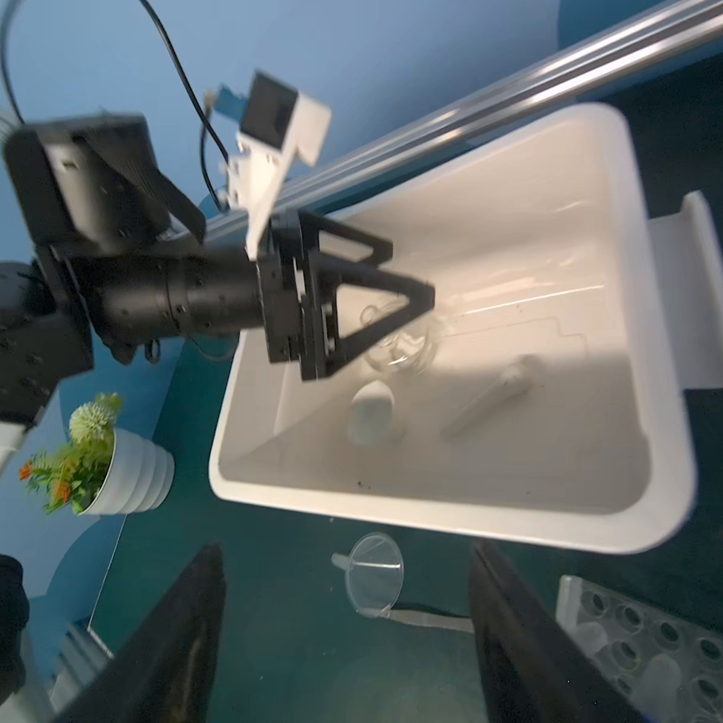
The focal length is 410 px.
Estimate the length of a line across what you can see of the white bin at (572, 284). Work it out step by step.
Real size: about 24.5 cm
Edges: (462, 533), (517, 130)
Size in pixels = sqrt((517 - 462)^2 + (533 - 130)^2) = 407 px
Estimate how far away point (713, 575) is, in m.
0.26
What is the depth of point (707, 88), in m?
0.37
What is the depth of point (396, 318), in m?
0.25
